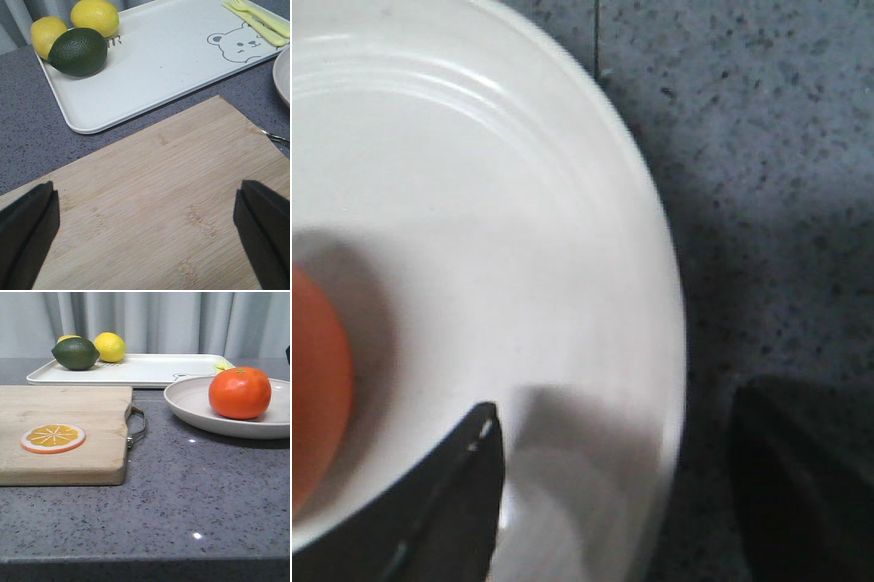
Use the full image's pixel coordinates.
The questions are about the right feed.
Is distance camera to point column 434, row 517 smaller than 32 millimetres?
No.

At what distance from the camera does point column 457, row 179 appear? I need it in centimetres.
14.9 centimetres.

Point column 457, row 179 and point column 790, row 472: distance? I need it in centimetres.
10.4 centimetres.

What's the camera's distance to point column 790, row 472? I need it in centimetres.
8.4 centimetres.

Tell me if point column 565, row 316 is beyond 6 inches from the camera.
No.

